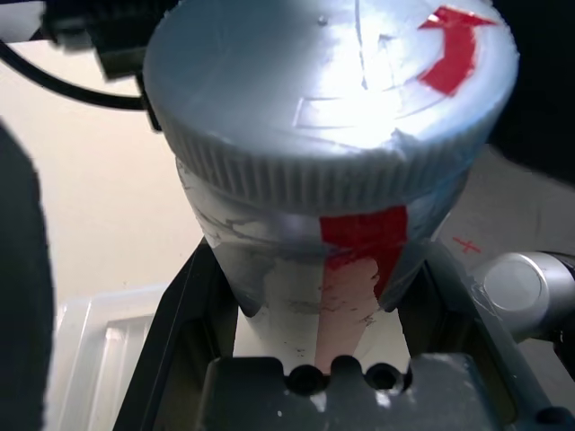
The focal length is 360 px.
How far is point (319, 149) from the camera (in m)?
0.044
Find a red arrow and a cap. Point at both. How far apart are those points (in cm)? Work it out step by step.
Red arrow: at (447, 74), depth ~ 4.7 cm
Cap: at (320, 107), depth ~ 4.6 cm
Offset in the image plane ~ 1.8 cm
Depth offset = 4.7 - 4.6 = 0.1 cm
Distance = sqrt(offset in the image plane**2 + depth offset**2) = sqrt(1.8**2 + 0.1**2) = 1.8 cm
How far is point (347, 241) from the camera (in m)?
0.056
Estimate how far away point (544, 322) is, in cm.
33.8
